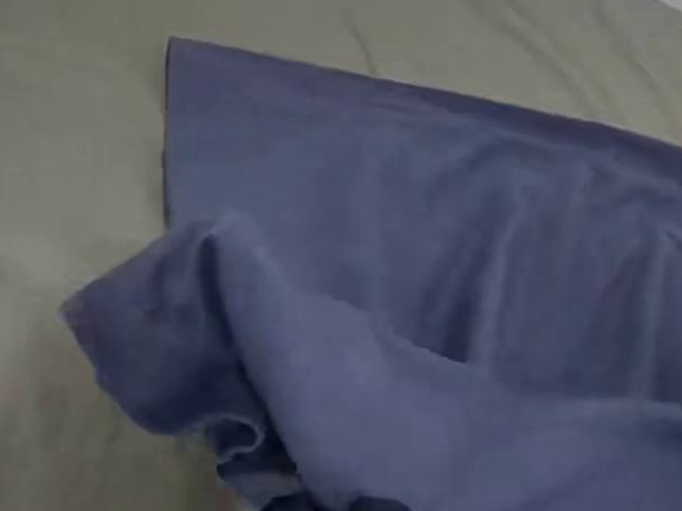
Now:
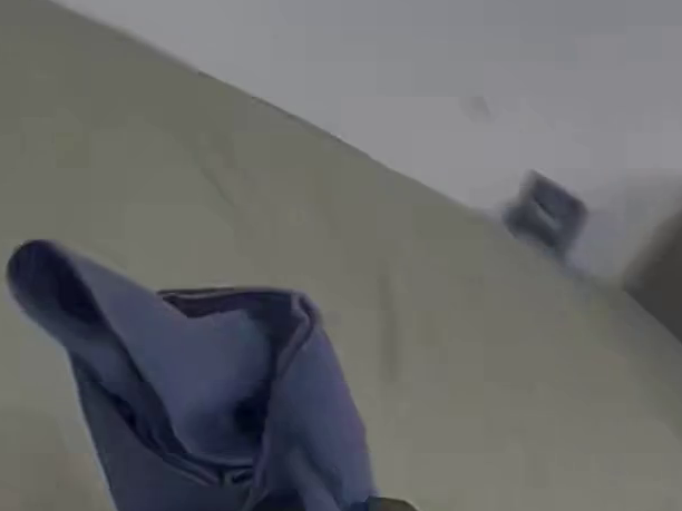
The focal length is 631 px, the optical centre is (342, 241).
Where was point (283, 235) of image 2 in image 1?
[617, 102]
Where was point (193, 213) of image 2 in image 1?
[528, 88]
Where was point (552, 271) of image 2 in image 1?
out of view
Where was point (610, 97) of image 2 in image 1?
out of view
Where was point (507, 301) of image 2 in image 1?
out of view
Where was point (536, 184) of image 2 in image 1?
out of view
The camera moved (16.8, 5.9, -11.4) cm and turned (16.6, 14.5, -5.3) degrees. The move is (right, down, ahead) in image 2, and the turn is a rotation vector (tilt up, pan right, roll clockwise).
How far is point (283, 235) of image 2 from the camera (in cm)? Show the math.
Same point in image 1: (617, 102)
Lens distortion: too large to triangulate
Estimated depth ≈ 67.6 cm
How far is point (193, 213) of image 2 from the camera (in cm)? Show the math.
Same point in image 1: (528, 88)
Lens distortion: too large to triangulate
Estimated depth ≈ 60.2 cm
